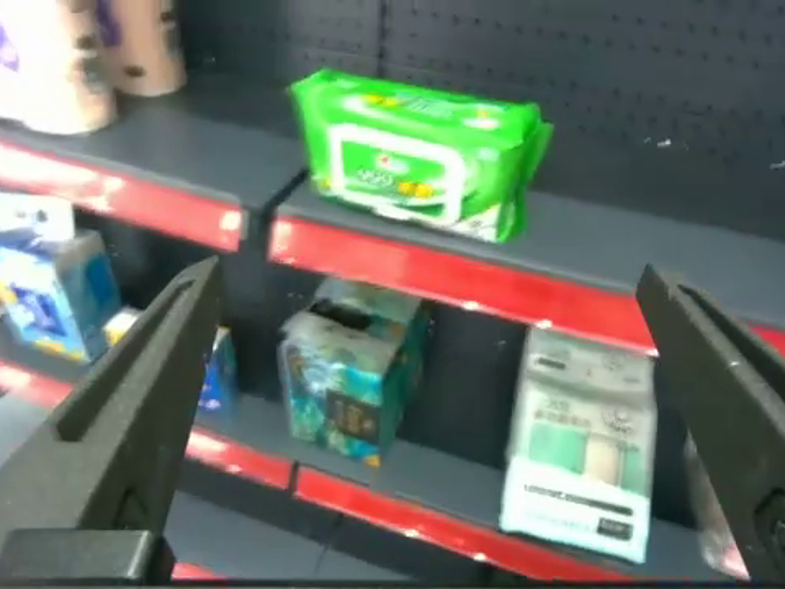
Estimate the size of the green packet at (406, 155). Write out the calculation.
Physical size ≈ 18.5 cm
Edge pixels: (306, 138), (531, 176)
Size in the image = √((531 − 306)² + (176 − 138)²) = 228 px
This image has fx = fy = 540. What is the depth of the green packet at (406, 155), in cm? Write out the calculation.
Distance = focal length × physical size ÷ size in the image = 540 × 18.5 ÷ 228 = 43.8 cm
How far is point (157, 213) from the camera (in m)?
0.479
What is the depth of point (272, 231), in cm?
46.8
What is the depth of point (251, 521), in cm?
98.1
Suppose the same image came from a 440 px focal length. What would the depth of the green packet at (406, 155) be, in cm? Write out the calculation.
Distance = focal length × physical size ÷ size in the image = 440 × 18.5 ÷ 228 = 35.7 cm
